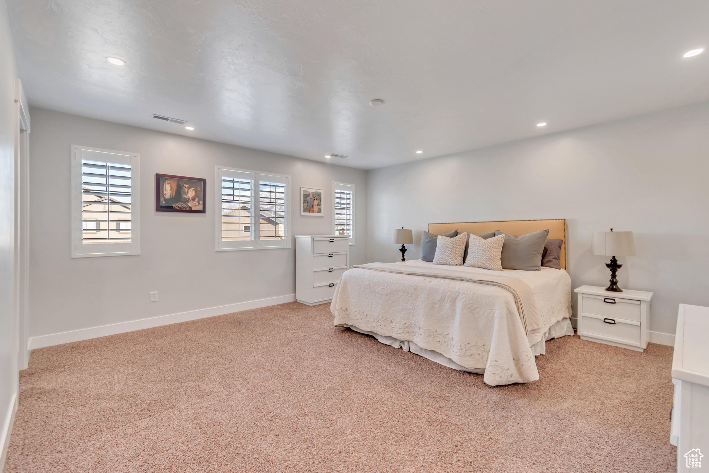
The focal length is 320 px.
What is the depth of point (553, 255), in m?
3.58
